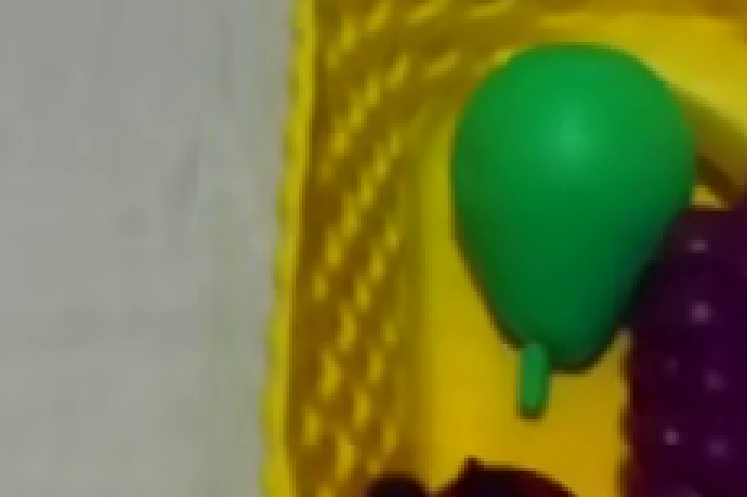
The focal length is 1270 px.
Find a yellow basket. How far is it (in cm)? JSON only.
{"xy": [371, 102], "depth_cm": 31.5}
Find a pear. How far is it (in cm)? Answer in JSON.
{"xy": [563, 199], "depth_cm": 30.6}
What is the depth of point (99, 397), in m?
0.332
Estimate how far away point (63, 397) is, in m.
0.332
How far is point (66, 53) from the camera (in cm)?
39.1
